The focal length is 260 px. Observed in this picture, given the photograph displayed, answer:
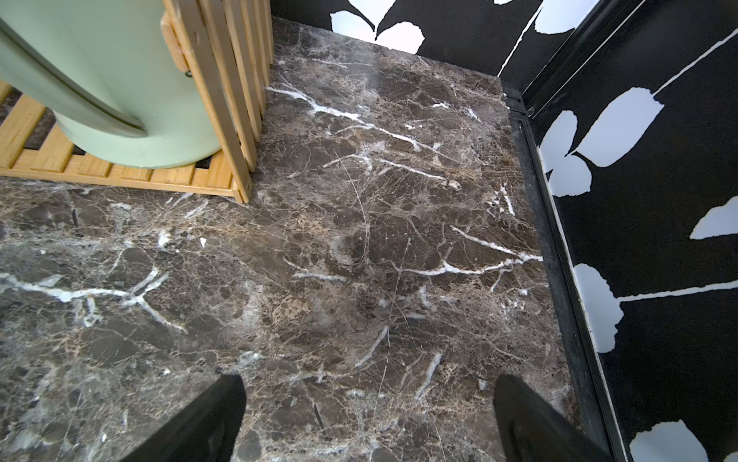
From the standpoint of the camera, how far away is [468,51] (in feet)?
1.33

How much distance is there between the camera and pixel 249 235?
0.24m

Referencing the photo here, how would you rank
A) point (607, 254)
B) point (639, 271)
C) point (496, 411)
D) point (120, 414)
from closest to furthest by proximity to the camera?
point (496, 411), point (120, 414), point (639, 271), point (607, 254)

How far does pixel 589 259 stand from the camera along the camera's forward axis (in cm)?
35.1

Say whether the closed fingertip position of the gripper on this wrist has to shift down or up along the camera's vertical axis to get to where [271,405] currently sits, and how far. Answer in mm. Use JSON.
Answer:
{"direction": "down", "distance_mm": 68}

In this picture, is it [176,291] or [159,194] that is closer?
[176,291]

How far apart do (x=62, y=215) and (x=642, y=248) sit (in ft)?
1.89

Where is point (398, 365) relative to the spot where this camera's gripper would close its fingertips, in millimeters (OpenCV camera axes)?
(28, 54, 131)

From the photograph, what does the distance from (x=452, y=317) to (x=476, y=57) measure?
0.39 meters

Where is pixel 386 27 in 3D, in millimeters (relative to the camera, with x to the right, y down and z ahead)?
(32, -288, 382)

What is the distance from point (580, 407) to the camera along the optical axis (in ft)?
0.86

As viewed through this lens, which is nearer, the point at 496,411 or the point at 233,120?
the point at 496,411

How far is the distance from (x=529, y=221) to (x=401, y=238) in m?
0.17

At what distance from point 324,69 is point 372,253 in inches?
9.66

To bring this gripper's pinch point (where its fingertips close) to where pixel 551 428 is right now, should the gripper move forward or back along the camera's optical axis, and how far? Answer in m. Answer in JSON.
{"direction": "back", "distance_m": 0.028}

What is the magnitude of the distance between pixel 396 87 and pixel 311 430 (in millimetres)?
381

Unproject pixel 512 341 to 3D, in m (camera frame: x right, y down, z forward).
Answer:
(0.147, 0.096, 0.257)

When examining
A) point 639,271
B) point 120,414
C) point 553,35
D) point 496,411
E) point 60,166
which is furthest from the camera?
point 553,35

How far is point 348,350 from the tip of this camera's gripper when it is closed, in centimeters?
13.3

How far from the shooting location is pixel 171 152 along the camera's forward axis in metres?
0.20

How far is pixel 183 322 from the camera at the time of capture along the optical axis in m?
0.20

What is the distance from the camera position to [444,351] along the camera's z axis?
23.9cm

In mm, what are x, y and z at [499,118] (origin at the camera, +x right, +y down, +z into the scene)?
(201, -165, 386)

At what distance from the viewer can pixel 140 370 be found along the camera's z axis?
18.6 cm

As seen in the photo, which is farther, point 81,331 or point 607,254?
point 607,254

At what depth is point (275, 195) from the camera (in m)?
0.26

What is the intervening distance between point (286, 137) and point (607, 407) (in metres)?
0.48
